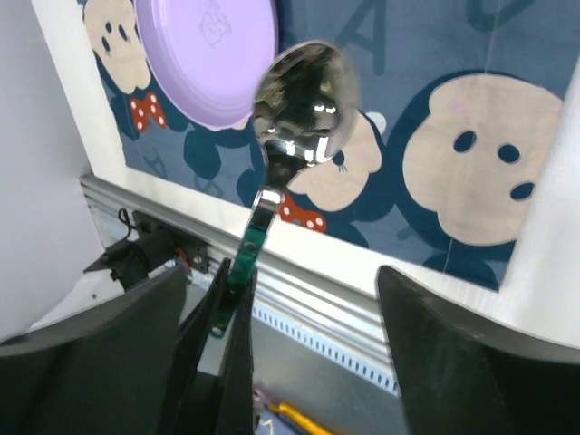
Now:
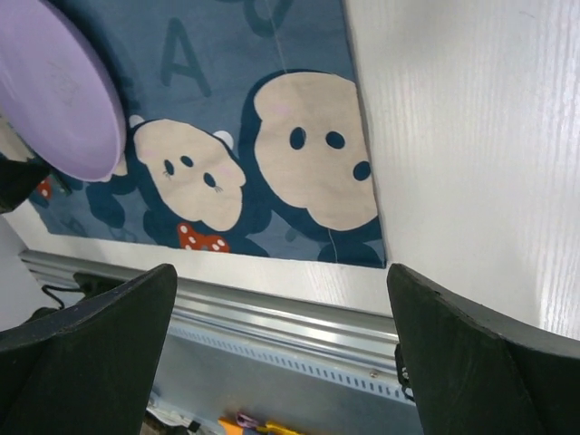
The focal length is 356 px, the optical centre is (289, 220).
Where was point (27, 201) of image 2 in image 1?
[114, 128]
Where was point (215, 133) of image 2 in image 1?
[368, 113]
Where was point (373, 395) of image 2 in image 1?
hidden
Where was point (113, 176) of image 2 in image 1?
[229, 128]
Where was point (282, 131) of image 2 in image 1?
[449, 131]
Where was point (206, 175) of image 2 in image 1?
[337, 152]
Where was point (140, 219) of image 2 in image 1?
[235, 176]
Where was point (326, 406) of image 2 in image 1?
[356, 405]
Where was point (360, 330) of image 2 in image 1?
hidden
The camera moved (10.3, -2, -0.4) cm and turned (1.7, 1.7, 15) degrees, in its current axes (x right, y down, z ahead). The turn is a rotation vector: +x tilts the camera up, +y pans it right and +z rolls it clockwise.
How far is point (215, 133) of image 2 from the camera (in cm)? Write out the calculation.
Same point in image 1: (368, 113)
Lens distortion: small
Corrected for the turn = (368, 113) rotated by (-1.7, -1.7, -15) degrees = (328, 110)
Shift in x = 328 − 215 = 113 px
Pixels from centre = 328 − 289 = 39 px
Depth = (focal length × move right − pixels from centre × move ahead) ÷ shift = (356 × 10.3 − 39 × (-0.4)) ÷ 113 = (3666.8 − (-15.6)) ÷ 113 = 3682.4 ÷ 113 = 32.6 cm
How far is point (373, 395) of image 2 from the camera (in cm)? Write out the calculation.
Same point in image 1: hidden, so can't triangulate
Depth ≈ 47.1 cm
